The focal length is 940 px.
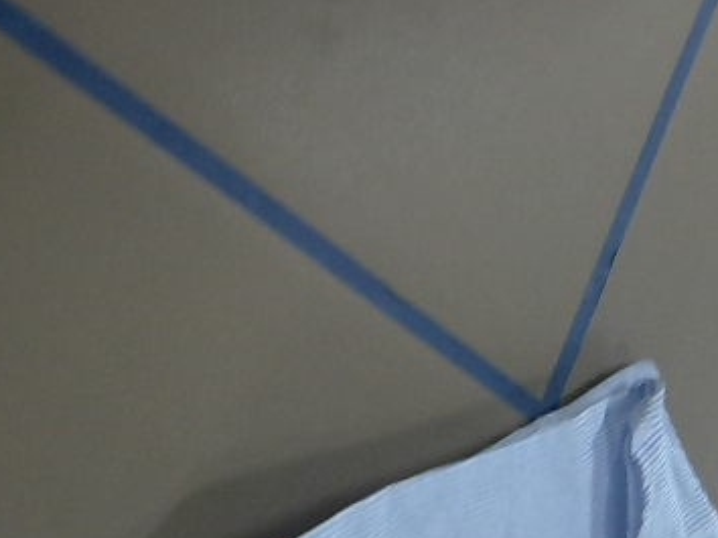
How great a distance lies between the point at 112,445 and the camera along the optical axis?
28.7 cm

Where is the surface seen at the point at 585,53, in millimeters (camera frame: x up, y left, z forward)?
(93, -98, 413)

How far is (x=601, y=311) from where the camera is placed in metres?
0.42

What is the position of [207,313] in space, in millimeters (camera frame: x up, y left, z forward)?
(-15, 49, 305)

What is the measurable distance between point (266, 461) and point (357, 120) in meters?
0.12

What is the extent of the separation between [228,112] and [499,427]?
0.17m

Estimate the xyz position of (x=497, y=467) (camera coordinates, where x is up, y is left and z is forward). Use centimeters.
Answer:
(-7.8, -5.4, 36.9)

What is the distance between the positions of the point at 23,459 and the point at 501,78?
0.23 m

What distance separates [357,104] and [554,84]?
4.16 inches

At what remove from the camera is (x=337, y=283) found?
0.33 m

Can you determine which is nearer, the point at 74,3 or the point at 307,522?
the point at 74,3

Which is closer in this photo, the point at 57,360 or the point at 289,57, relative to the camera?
the point at 57,360

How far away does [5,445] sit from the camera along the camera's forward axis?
0.880 feet

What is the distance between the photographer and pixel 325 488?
0.33 metres

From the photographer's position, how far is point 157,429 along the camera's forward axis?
0.971ft

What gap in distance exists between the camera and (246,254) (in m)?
0.31

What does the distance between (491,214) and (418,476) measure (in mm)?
106

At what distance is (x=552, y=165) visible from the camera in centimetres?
39.7

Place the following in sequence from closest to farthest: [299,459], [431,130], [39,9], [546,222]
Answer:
[39,9]
[299,459]
[431,130]
[546,222]

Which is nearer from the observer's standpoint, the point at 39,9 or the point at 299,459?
the point at 39,9

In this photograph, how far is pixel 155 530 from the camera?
0.970 feet

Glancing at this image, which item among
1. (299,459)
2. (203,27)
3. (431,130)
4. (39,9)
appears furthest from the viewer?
(431,130)

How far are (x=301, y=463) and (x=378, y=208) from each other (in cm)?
9.5
